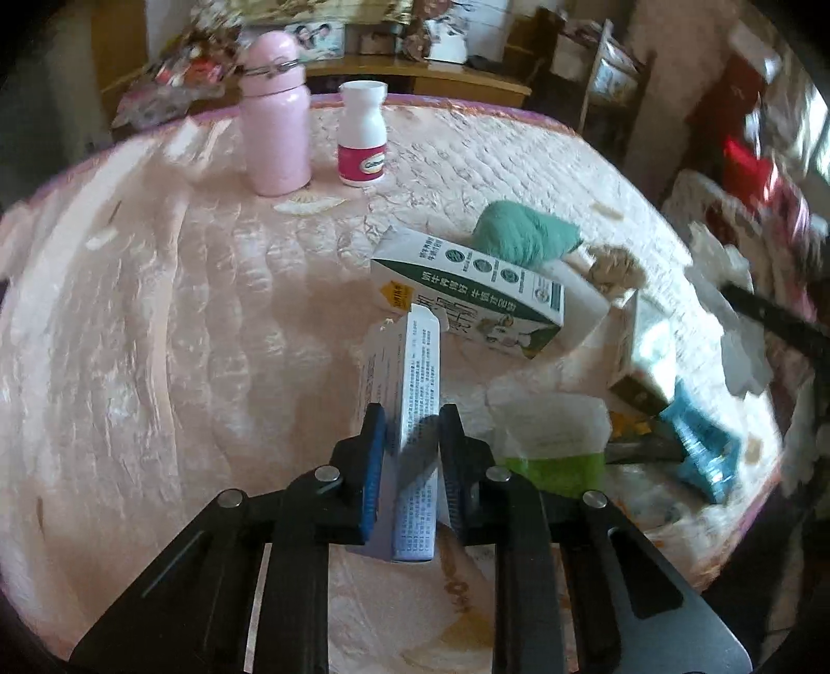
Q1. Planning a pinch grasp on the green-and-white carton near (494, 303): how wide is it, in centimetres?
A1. Around 5.5 centimetres

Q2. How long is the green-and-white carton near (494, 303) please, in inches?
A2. Around 4.7 inches

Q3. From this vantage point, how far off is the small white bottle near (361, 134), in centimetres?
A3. Around 25.3 centimetres

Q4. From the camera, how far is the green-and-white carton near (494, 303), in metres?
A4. Around 0.179 metres

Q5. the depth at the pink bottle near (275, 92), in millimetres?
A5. Around 193 millimetres

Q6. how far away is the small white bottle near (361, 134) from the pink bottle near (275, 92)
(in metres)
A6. Around 0.094 metres

